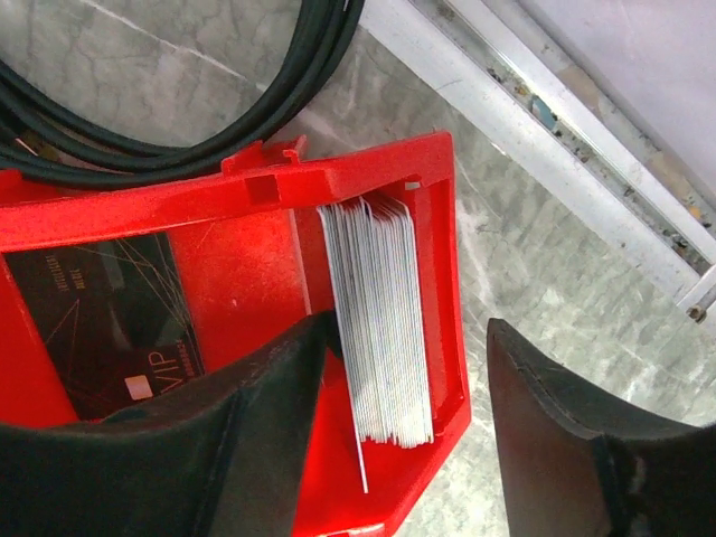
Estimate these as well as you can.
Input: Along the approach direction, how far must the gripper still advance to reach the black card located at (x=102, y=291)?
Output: 2.7cm
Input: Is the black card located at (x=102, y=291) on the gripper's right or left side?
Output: Left
